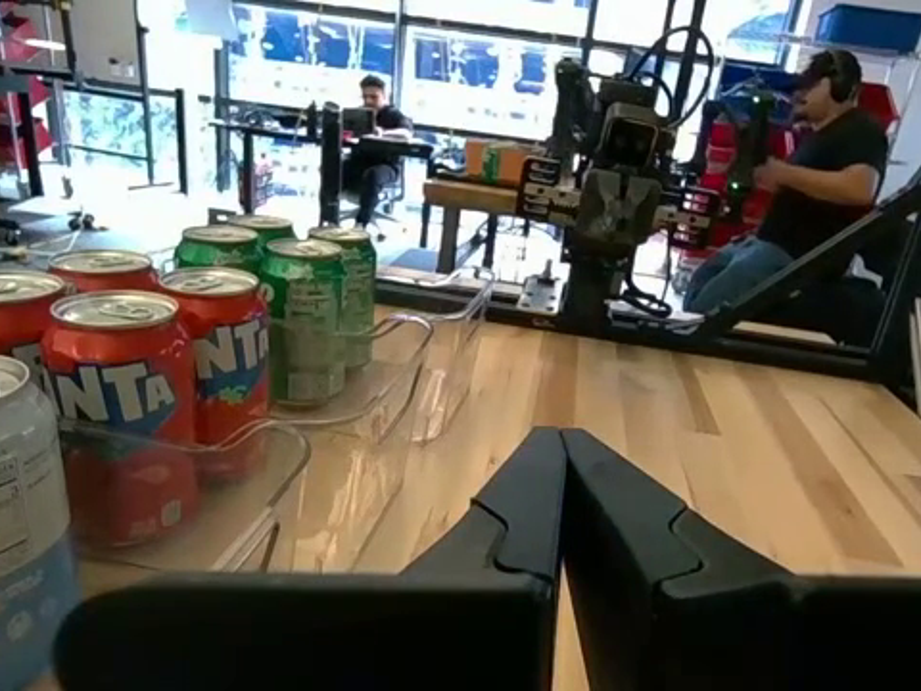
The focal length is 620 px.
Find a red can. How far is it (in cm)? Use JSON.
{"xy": [116, 346], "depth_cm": 28.3}
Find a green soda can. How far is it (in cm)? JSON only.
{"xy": [350, 238], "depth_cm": 49.1}
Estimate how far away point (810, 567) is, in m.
0.348
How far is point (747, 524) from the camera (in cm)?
37.5
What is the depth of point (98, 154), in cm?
345.9
